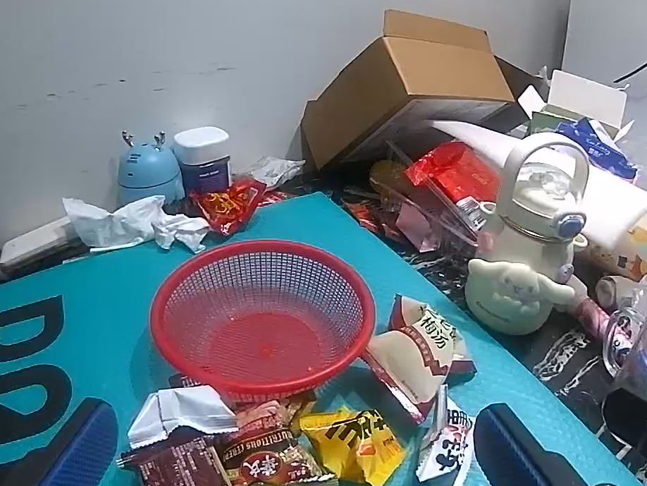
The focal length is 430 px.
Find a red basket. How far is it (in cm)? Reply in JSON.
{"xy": [251, 319], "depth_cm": 41.3}
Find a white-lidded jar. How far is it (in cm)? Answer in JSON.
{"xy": [201, 150], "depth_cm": 53.2}
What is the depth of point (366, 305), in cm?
34.7
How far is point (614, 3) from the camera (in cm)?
58.7
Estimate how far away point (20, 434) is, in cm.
29.7
